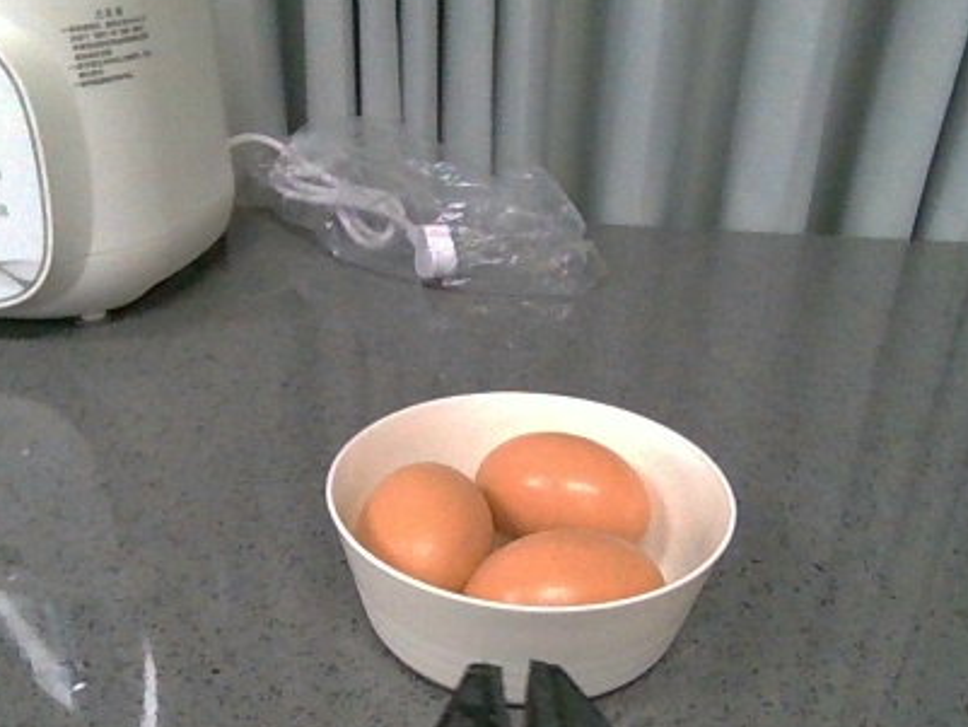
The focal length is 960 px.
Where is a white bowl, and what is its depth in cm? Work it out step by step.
Position in the image: (438, 631)
Endpoints: (351, 565), (735, 520)
Size in pixels = √((735 - 351)² + (565 - 520)²) = 387 px
Actual size ≈ 10.8 cm
Distance = focal length · actual size / size in pixels = 960 · 10.8 / 387 = 26.8 cm
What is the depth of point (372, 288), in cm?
57.0
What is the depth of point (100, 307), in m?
0.50
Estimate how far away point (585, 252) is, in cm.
56.1
